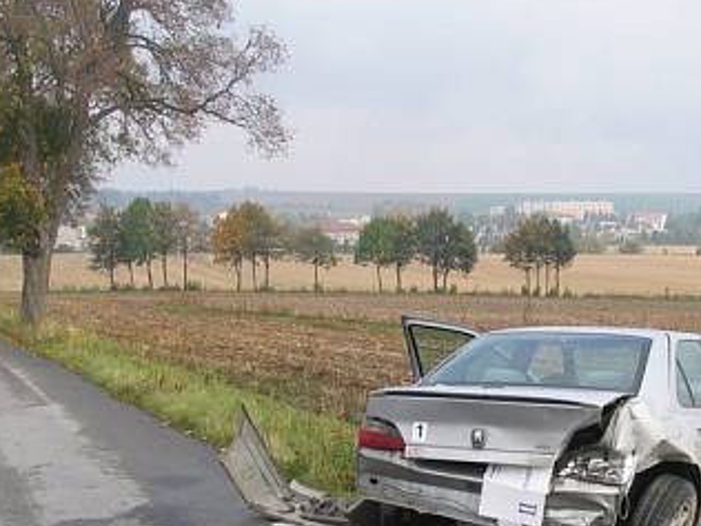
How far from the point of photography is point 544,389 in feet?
23.1

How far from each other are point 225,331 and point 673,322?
21.0 metres

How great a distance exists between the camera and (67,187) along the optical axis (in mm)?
34471

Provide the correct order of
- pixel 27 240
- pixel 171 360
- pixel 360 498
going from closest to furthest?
pixel 360 498
pixel 171 360
pixel 27 240

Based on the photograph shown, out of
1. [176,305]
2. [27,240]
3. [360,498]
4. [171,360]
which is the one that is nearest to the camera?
[360,498]

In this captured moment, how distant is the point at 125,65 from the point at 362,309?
31.5m

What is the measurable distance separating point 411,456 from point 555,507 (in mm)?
967

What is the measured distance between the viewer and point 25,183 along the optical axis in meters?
31.3

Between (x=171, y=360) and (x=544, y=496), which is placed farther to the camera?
(x=171, y=360)

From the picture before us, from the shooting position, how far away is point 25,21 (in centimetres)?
3082

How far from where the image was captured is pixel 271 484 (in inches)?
371

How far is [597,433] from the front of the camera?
6471 mm

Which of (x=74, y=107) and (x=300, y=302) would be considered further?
(x=300, y=302)

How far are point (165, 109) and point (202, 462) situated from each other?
22050 mm

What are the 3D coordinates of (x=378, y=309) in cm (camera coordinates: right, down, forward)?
(140, 234, 6196)

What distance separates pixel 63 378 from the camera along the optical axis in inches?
817

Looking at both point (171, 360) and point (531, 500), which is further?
point (171, 360)

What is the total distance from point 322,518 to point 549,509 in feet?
8.26

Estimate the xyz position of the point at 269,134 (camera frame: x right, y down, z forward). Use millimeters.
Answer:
(-2084, -3326, 32418)

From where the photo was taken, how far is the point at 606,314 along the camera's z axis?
199 ft

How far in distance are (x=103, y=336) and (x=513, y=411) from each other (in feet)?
91.7

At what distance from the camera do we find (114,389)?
18111mm

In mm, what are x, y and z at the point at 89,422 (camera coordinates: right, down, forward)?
(-3025, 1862, 14554)
